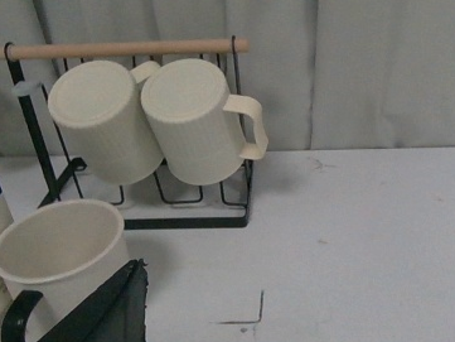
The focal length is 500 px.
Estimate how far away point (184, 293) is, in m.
0.44
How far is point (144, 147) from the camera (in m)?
0.45
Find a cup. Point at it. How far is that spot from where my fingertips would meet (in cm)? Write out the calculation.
Where the fingertips would meet: pixel (329, 262), depth ≈ 10.0 cm
Cup: pixel (190, 106), depth ≈ 41.6 cm
Forward = object depth − fingertip depth = 41.6 − 10.0 = 31.6 cm
Right of the fingertips ≈ -9.0 cm
Down from the fingertips ≈ -5.8 cm
Straight-line distance = √(forward² + right² + down²) = √(31.6² + (-9.0)² + (-5.8)²) = 33.4 cm
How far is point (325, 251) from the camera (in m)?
0.48
